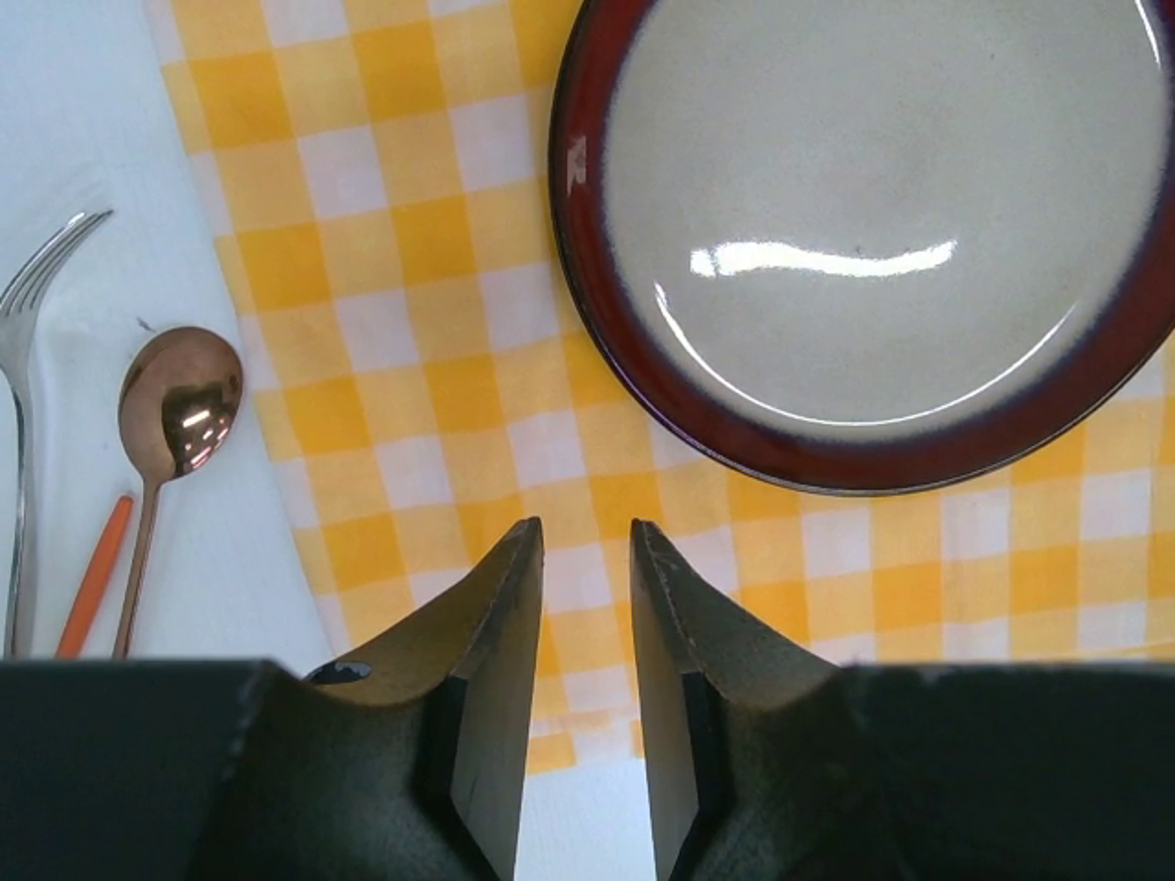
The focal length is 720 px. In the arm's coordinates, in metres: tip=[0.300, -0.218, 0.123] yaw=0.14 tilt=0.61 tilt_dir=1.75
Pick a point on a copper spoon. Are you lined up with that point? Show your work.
Copper spoon: pixel (186, 384)
Going straight down, the gripper lands at: (595, 418)
Gap right in the picture ≈ -0.147 m
Gap up in the picture ≈ 0.012 m
Picture right, in the arm's axes = (cos(yaw), sin(yaw)) = (cos(0.14), sin(0.14)) = (0.990, 0.140)
Picture up, in the arm's axes = (-sin(yaw), cos(yaw)) = (-0.140, 0.990)
Move = gap right × picture right + gap up × picture up = -0.147 × (0.990, 0.140) + 0.012 × (-0.140, 0.990) = (-0.147, -0.009) m
New position = tip + move = (0.300, -0.218) + (-0.147, -0.009) = (0.153, -0.227) m
Distance to move = √((-0.147)² + (-0.009)²) = 0.147 m
Lined up (within 0.02 m)? 0.147 ≥ 0.02, so no
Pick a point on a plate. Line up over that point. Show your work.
Plate: pixel (867, 230)
Going straight down, the gripper lands at: (595, 418)
Gap right in the picture ≈ 0.086 m
Gap up in the picture ≈ 0.064 m
Picture right, in the arm's axes = (cos(yaw), sin(yaw)) = (cos(0.14), sin(0.14)) = (0.990, 0.140)
Picture up, in the arm's axes = (-sin(yaw), cos(yaw)) = (-0.140, 0.990)
Move = gap right × picture right + gap up × picture up = 0.086 × (0.990, 0.140) + 0.064 × (-0.140, 0.990) = (0.076, 0.075) m
New position = tip + move = (0.300, -0.218) + (0.076, 0.075) = (0.376, -0.143) m
Distance to move = √(0.076² + 0.075²) = 0.107 m
Lined up before moving (within 0.02 m)? 0.107 ≥ 0.02, so no
